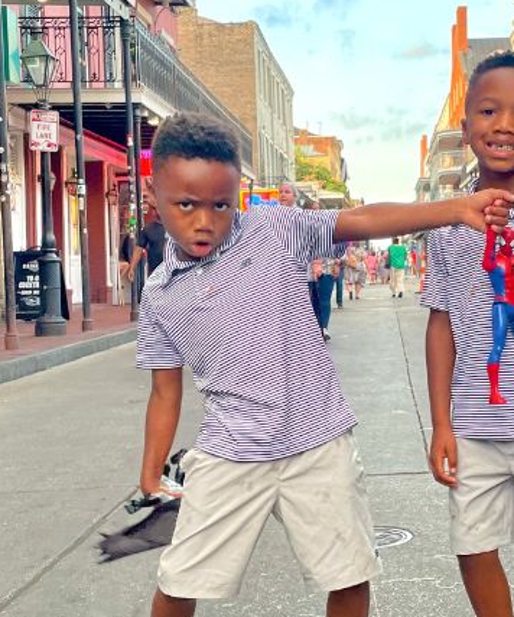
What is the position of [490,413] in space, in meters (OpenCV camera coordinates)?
(0.51, 0.23, 2.51)

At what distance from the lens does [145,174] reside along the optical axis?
87.6ft

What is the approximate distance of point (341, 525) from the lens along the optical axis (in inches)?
98.2

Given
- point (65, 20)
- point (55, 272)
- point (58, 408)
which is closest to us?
point (58, 408)

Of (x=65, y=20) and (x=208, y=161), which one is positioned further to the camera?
(x=65, y=20)

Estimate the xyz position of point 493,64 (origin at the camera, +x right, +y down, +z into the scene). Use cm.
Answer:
(54, -56, 253)

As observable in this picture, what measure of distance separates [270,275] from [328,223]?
0.17 m

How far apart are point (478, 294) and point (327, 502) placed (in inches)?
22.2

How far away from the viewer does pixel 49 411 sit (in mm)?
8794

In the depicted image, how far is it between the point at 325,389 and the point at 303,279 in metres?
0.25

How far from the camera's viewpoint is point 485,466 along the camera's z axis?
2534mm

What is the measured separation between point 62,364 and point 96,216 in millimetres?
16589

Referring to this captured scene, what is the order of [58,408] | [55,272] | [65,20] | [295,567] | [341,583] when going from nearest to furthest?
[341,583], [295,567], [58,408], [55,272], [65,20]

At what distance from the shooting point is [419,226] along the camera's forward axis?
2.32 m

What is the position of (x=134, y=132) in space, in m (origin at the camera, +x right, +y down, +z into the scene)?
(-2.06, -2.99, 19.44)

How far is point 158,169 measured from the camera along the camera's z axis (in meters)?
2.53

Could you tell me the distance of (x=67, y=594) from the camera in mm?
3998

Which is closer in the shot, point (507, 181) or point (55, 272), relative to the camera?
point (507, 181)

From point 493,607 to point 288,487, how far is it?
1.81ft

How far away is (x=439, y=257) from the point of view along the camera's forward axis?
2568mm

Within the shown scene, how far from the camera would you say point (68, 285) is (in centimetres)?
2515

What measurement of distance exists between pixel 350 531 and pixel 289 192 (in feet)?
30.3

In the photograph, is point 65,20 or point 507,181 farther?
point 65,20
